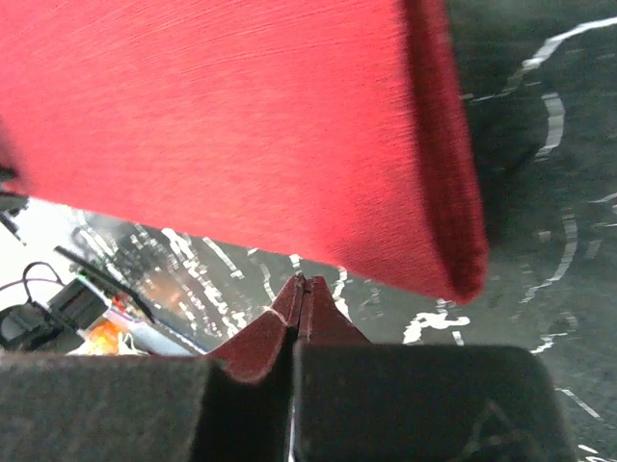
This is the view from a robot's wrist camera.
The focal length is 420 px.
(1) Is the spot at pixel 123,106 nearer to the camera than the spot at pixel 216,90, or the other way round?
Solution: spot at pixel 216,90
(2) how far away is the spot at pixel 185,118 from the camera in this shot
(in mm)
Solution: 178
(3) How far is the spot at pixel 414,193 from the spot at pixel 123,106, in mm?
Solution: 151
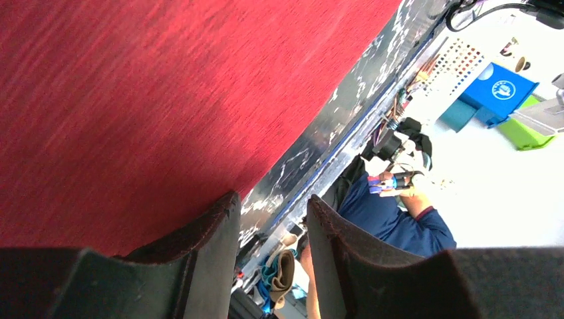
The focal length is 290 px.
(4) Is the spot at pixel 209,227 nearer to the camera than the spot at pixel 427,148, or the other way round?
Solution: spot at pixel 209,227
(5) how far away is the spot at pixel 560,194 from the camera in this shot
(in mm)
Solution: 2124
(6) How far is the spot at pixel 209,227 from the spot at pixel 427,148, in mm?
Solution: 2521
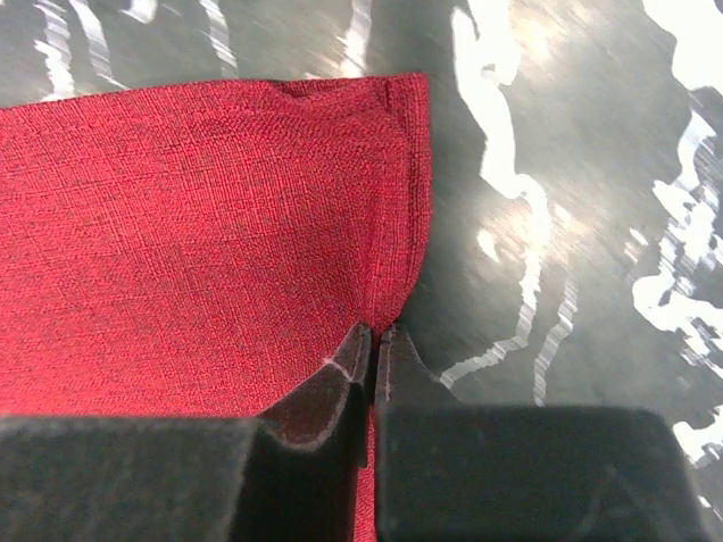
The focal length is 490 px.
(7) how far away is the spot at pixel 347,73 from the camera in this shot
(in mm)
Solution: 124
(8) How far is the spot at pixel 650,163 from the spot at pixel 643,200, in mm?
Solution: 10
